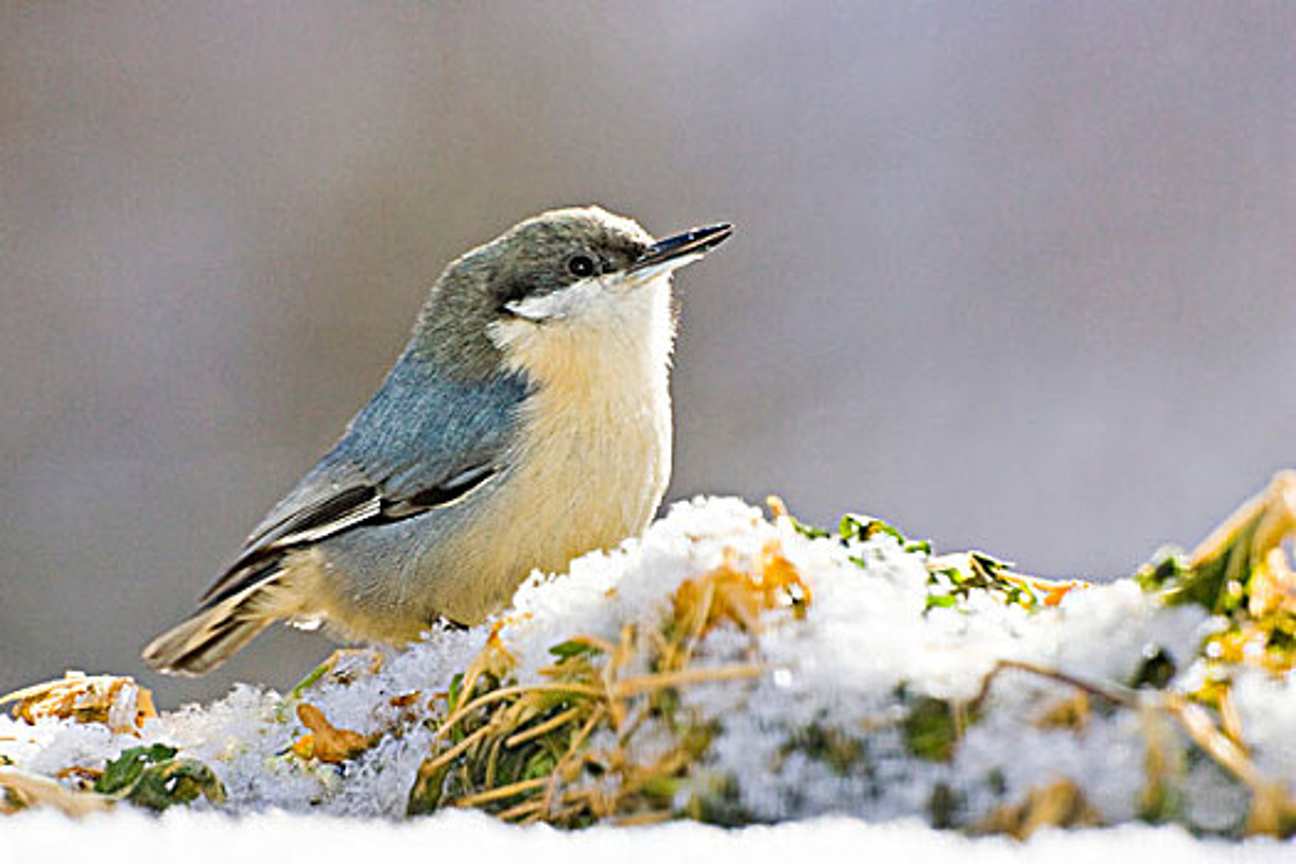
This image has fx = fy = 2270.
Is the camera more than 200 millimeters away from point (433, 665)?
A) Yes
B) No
A
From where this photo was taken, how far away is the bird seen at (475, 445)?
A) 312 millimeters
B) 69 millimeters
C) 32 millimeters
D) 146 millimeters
A
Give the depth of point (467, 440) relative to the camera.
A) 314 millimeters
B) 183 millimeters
A
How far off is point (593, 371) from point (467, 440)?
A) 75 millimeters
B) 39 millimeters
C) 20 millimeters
C
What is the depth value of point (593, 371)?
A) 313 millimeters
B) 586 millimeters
A
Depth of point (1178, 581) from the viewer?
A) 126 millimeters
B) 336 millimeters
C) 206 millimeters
C
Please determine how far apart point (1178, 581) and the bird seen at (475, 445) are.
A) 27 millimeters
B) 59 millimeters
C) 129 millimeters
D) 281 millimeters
C
